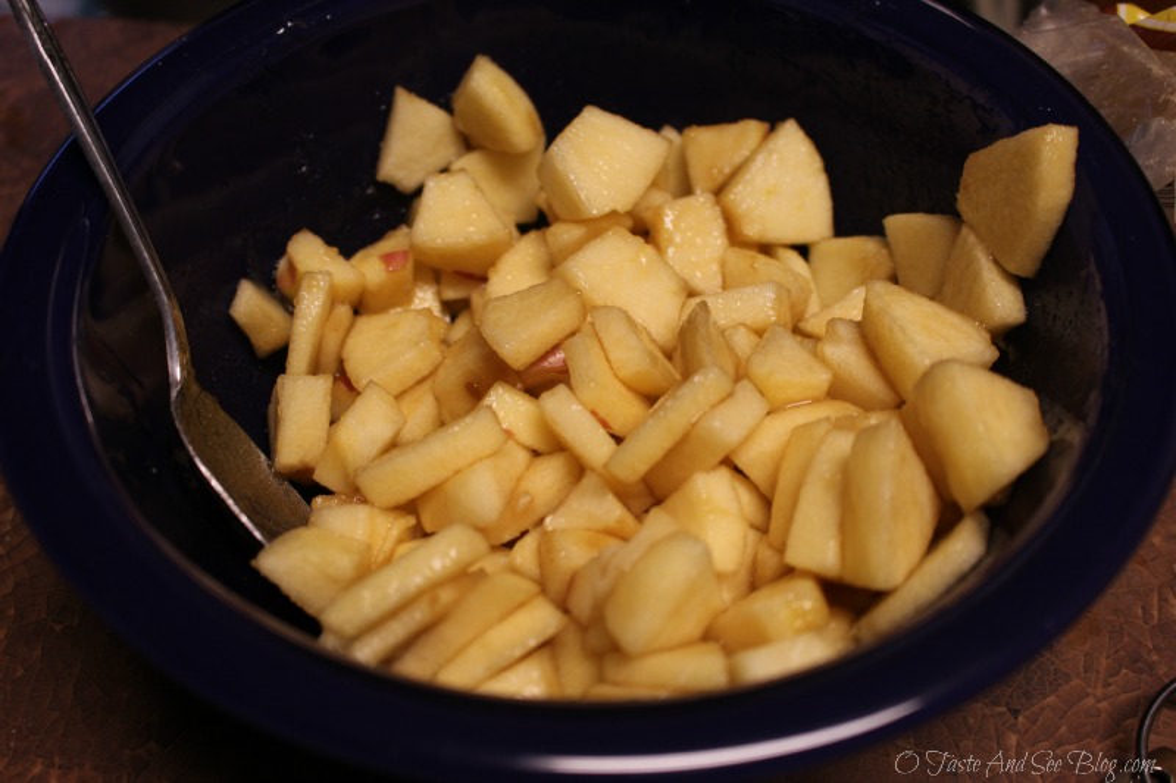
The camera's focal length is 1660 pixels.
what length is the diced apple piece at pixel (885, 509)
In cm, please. The estimated length of the diced apple piece at pixel (885, 509) is 3.3 centimetres.
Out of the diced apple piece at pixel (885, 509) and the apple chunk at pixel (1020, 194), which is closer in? Of the apple chunk at pixel (1020, 194) and the diced apple piece at pixel (885, 509), the one nearer the lens is the diced apple piece.
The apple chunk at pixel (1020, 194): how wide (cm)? The estimated width of the apple chunk at pixel (1020, 194) is 2.5 centimetres.
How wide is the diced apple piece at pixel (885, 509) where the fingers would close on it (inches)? For the diced apple piece at pixel (885, 509), the width is 0.7 inches.
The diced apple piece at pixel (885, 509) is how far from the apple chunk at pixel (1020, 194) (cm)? A string stretched from the apple chunk at pixel (1020, 194) to the diced apple piece at pixel (885, 509) would measure 9.4 centimetres.
